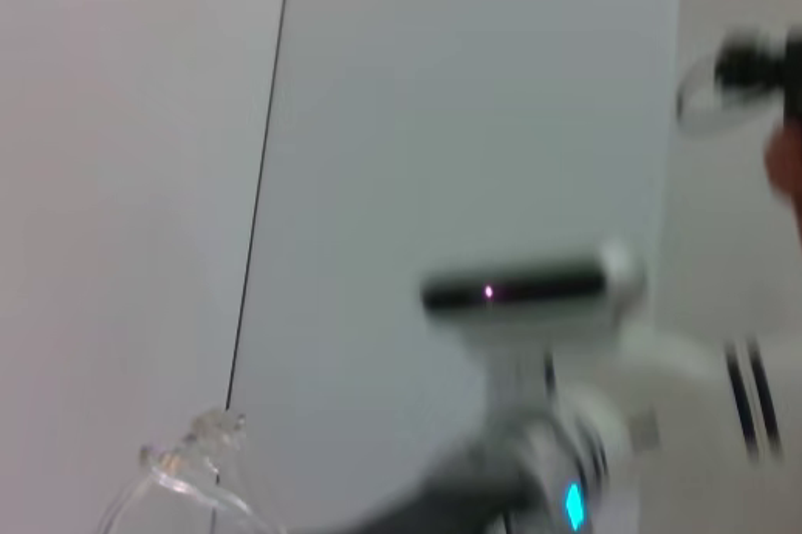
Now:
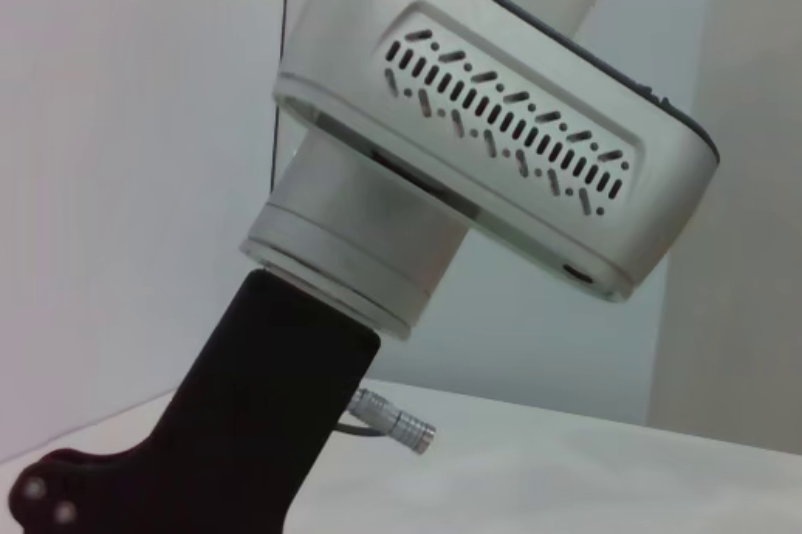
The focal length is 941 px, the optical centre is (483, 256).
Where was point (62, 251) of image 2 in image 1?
out of view
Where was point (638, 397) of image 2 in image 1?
out of view
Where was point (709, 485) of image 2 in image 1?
out of view
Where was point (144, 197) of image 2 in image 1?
[82, 500]
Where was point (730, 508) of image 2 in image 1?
out of view
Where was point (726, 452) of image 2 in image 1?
out of view
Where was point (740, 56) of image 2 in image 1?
[686, 321]
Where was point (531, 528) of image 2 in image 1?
out of view
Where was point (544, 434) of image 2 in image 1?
out of view
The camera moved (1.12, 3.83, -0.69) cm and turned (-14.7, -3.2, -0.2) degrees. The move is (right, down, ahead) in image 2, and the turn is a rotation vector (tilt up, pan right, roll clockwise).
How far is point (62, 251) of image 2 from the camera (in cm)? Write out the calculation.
In image 1: out of view, so can't triangulate
Depth ~ 63.1 cm
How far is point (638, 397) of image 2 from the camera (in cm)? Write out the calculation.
In image 1: out of view, so can't triangulate
Depth ~ 92.2 cm
